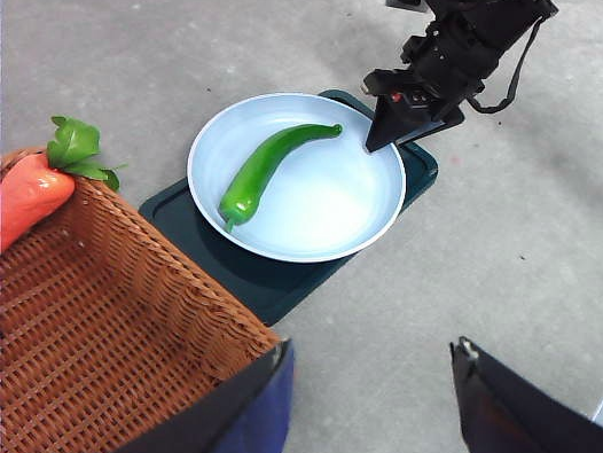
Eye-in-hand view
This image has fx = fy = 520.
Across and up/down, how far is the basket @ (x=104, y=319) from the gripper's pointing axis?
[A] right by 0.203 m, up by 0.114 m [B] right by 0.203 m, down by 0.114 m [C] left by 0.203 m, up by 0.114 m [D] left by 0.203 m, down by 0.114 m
[D] left by 0.203 m, down by 0.114 m
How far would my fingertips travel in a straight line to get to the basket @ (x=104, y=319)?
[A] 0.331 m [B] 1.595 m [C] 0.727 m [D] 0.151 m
[A] 0.331 m
